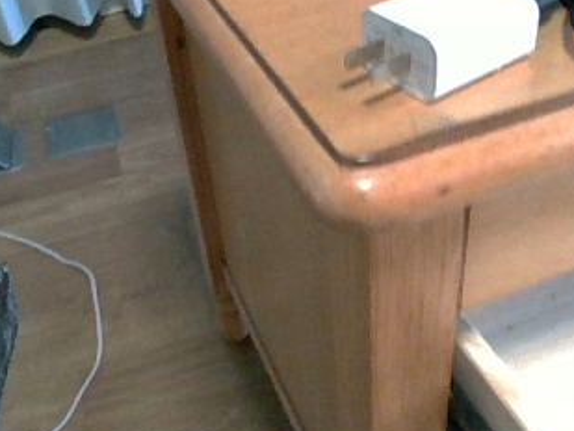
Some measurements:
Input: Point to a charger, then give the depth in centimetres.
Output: column 452, row 32, 23.4 cm
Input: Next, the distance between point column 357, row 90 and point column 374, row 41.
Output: Roughly 1.7 cm
